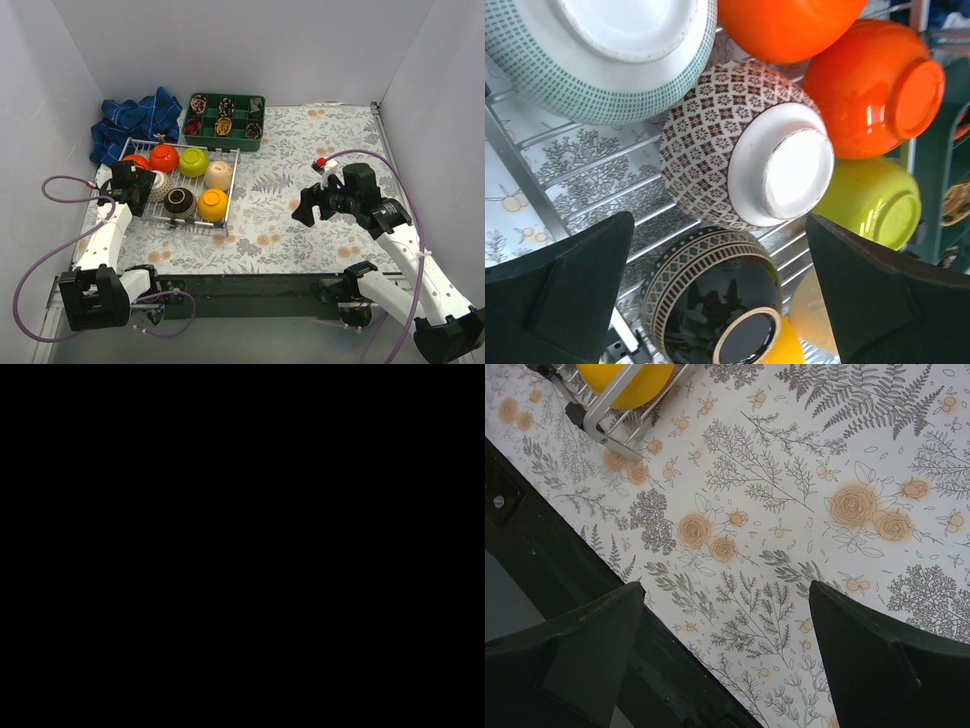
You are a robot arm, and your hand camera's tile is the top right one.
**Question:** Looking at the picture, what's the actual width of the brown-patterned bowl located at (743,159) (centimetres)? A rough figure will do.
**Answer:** 10 cm.

